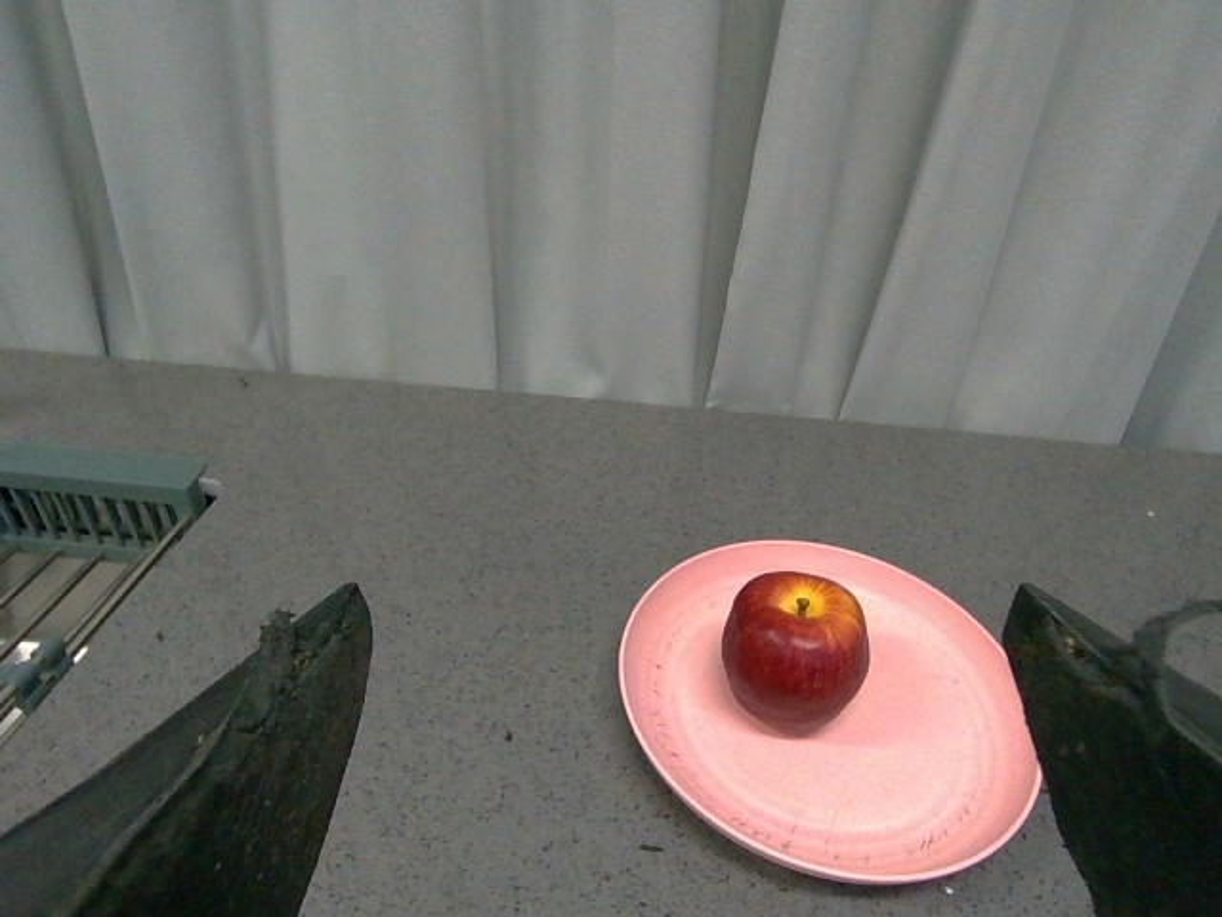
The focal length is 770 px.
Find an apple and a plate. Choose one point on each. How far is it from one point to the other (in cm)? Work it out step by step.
Apple: pixel (795, 640), depth ≈ 37.7 cm
Plate: pixel (919, 782), depth ≈ 39.3 cm
Gap across the image ≈ 10.4 cm
Depth gap = 39.3 − 37.7 = 1.6 cm
Distance = √(gap across the image² + depth gap²) = √(10.4² + 1.6²) = 10.5 cm
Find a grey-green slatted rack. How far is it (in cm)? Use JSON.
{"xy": [90, 516], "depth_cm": 62.5}
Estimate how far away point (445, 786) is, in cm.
38.5
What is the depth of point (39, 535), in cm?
64.1
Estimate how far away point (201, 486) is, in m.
0.61
